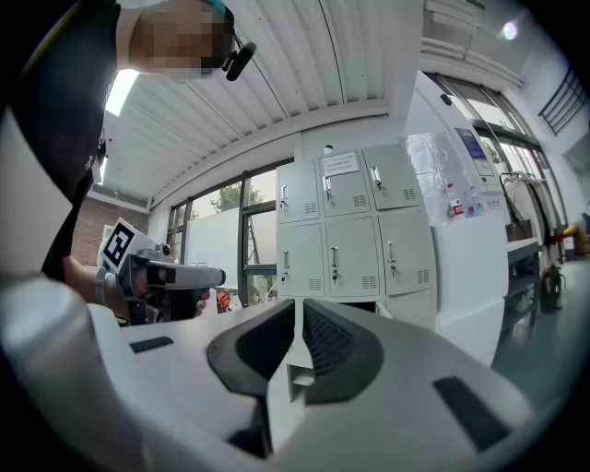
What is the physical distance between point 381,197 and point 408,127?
1.356 m

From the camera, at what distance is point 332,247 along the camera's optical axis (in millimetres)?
753

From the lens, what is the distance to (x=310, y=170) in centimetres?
89.9

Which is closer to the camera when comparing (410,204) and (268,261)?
(410,204)

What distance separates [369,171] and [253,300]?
6.577 feet

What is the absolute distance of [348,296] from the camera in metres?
0.673

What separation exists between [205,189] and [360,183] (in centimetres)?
318.9

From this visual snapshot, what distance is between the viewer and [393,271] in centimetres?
60.7

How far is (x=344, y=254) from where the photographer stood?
0.723 metres

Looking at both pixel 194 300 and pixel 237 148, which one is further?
pixel 237 148

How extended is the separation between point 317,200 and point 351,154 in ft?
1.293

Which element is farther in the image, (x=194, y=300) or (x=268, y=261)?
(x=268, y=261)

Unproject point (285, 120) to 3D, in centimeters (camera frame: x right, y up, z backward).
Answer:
(-17.0, 155.3, -162.6)

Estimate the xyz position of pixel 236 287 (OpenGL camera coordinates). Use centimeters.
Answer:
(-90.5, -82.0, -188.3)

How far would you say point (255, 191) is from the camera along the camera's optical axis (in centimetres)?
219.8

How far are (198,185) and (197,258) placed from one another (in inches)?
80.24

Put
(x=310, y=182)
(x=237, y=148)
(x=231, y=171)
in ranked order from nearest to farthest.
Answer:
(x=310, y=182), (x=237, y=148), (x=231, y=171)

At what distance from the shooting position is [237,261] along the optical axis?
6.089ft

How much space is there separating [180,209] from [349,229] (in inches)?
166.12

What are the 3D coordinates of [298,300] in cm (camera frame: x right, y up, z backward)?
(0.4, -39.8, -76.2)

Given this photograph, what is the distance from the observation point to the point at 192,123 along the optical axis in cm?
135.4

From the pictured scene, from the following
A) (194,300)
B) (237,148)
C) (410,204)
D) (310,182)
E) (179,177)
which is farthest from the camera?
(179,177)

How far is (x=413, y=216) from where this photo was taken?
62.0 centimetres
